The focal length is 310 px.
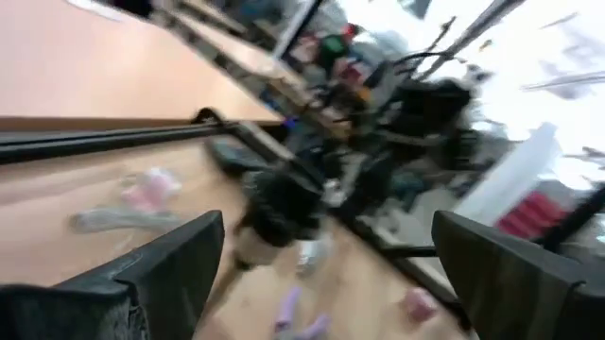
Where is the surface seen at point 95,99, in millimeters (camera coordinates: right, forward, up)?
(-398, 578, 140)

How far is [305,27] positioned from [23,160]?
3.929 m

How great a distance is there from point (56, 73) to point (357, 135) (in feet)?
1.879

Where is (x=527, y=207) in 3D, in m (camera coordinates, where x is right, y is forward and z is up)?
(2.531, 3.452, -0.392)

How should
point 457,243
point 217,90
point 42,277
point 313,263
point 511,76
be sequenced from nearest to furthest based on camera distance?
point 457,243 → point 42,277 → point 313,263 → point 217,90 → point 511,76

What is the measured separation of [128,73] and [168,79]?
14.9 centimetres

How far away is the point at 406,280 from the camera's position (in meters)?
0.721

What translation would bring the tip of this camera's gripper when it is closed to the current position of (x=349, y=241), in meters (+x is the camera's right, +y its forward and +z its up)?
(0.092, 0.591, -0.137)

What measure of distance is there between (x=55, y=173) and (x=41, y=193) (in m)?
0.040

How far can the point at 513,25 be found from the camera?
3575 millimetres

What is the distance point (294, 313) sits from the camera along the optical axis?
16.35 inches

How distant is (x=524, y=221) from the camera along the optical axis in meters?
3.460

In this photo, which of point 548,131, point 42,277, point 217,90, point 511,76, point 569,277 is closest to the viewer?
point 569,277

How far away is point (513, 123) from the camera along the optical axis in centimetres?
410.6

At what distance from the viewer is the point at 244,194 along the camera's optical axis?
59.3 centimetres

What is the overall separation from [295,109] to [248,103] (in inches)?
46.81

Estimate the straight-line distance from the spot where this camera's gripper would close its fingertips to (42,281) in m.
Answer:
0.297

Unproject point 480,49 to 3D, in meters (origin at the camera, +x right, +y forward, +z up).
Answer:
(2.406, 4.148, 1.688)

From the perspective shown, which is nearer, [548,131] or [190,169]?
[190,169]

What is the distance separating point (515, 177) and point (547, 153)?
0.406 metres

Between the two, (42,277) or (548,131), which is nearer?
(42,277)

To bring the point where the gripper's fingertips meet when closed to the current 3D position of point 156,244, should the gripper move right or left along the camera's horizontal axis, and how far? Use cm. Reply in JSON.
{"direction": "left", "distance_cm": 4.8}

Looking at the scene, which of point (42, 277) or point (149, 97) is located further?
point (149, 97)

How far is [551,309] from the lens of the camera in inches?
2.39

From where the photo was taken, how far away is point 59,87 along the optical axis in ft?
1.758

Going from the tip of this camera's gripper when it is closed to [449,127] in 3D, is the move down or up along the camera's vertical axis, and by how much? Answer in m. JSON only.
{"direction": "up", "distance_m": 0.079}

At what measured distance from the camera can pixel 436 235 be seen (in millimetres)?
104
